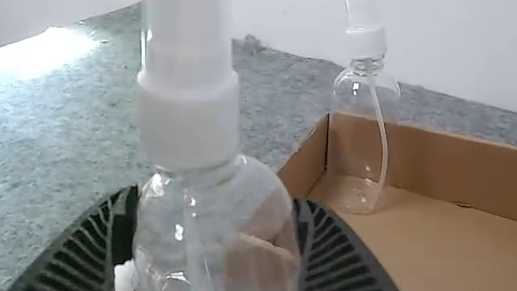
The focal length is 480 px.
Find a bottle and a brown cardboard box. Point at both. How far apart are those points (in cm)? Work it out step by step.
Bottle: at (365, 91), depth ≈ 29.8 cm
Brown cardboard box: at (463, 234), depth ≈ 29.5 cm
Gap across the image ≈ 10.5 cm
Depth gap = 29.8 − 29.5 = 0.3 cm
Total distance = √(gap across the image² + depth gap²) = √(10.5² + 0.3²) = 10.5 cm
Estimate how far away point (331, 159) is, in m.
0.34
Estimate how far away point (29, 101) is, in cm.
48.2
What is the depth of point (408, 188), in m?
0.33
